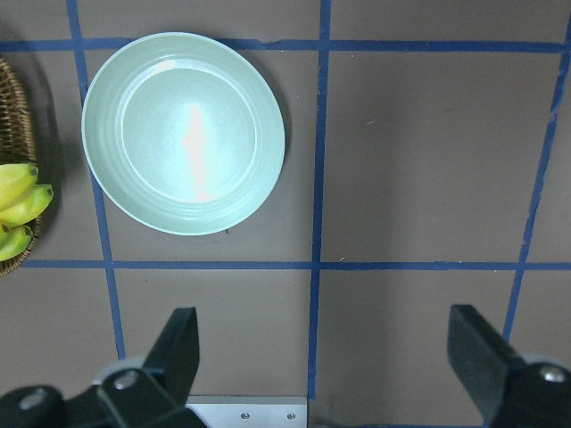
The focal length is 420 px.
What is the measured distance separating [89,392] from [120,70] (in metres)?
0.360

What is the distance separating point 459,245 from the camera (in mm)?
474

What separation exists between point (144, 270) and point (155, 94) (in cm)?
20.0

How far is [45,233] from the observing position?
46.5 centimetres

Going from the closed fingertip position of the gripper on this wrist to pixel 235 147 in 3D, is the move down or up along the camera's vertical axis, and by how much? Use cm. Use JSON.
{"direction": "up", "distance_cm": 10.6}

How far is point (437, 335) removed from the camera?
20.26 inches

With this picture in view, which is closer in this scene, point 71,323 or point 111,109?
point 111,109

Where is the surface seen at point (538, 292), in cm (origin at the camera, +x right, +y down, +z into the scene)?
(29.2, 9.5, 49.5)

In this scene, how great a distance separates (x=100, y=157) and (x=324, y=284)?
278 mm

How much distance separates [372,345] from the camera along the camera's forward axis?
0.519 metres

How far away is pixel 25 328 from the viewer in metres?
0.507

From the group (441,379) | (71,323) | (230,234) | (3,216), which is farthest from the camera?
(441,379)

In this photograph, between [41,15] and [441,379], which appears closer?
[41,15]

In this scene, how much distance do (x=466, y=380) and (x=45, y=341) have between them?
0.536 metres

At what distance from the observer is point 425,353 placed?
523 mm

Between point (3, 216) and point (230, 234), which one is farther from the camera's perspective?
point (230, 234)

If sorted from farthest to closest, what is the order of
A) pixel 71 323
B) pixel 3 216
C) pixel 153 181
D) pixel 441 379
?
pixel 441 379, pixel 71 323, pixel 153 181, pixel 3 216

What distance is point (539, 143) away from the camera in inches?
17.15

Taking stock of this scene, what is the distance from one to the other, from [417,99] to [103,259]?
38.4 cm

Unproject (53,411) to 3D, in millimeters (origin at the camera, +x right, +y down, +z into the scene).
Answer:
(-53, 44, 92)

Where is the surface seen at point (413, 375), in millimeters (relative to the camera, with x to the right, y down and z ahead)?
(155, 209, 535)

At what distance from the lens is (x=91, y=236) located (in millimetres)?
467

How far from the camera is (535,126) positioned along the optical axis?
1.409 ft

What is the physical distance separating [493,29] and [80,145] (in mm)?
428

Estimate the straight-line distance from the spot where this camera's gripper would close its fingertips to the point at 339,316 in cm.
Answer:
35.9

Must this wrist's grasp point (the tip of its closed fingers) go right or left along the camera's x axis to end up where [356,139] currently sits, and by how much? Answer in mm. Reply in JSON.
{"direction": "right", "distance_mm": 55}

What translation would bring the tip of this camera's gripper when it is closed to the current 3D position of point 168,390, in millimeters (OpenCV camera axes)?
(-44, 8, -50)
